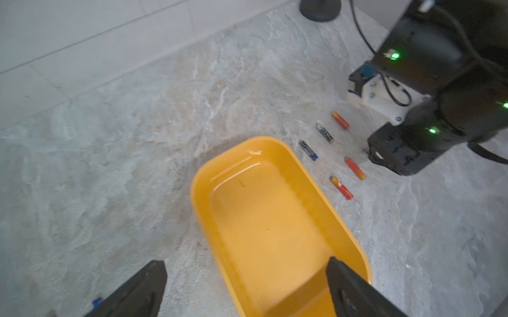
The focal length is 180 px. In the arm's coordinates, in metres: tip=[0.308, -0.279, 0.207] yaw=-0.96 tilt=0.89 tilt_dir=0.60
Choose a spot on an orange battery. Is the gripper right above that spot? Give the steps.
Orange battery: at (350, 162)
Going straight down, the gripper lands at: (247, 255)
Offset right in the image ~ 0.186 m
Offset up in the image ~ 0.141 m
Image right, in the arm's axes = (cos(yaw), sin(yaw)) = (cos(-0.96), sin(-0.96)) = (0.574, -0.819)
Image up, in the arm's axes = (-sin(yaw), cos(yaw)) = (0.819, 0.574)
Move = offset right * image right + offset up * image up = 0.186 * (0.574, -0.819) + 0.141 * (0.819, 0.574) = (0.222, -0.071) m
New position = tip + move = (0.308, -0.279) + (0.222, -0.071) = (0.530, -0.350) m
Distance to move = sqrt(0.222**2 + (-0.071)**2) = 0.233 m
Lined up (within 0.02 m)? 0.233 >= 0.02, so no
